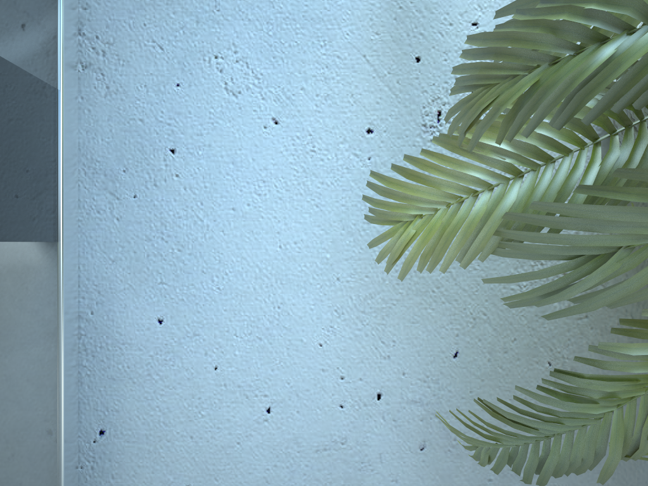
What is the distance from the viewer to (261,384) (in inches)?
38.6

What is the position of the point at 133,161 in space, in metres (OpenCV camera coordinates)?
(-0.33, -0.14, 0.98)

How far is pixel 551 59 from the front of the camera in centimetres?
43

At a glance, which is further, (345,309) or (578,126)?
(345,309)

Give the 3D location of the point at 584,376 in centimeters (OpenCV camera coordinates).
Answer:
(26, 14, 57)

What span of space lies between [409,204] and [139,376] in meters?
0.61

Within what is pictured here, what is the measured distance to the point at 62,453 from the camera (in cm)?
92

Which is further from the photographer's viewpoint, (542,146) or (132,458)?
(132,458)

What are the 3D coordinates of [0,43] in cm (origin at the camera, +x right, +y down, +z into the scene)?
(-43, -27, 75)

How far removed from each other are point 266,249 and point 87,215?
0.32 m

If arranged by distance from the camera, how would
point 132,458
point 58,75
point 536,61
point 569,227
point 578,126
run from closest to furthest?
point 536,61, point 569,227, point 578,126, point 58,75, point 132,458

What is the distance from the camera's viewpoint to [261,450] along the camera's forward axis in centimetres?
98

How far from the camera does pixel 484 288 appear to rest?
979 mm

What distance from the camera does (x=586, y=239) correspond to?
0.49 metres

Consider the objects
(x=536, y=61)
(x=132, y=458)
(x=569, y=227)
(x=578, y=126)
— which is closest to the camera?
(x=536, y=61)

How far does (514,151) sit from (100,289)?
74 centimetres

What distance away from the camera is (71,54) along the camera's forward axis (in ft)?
3.12

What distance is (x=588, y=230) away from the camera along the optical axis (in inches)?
18.9

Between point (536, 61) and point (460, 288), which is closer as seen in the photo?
point (536, 61)

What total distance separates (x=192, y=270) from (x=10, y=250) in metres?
0.29

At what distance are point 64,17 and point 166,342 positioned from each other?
568 millimetres

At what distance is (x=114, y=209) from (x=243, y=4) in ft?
1.38

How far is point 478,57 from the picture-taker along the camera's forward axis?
48 cm
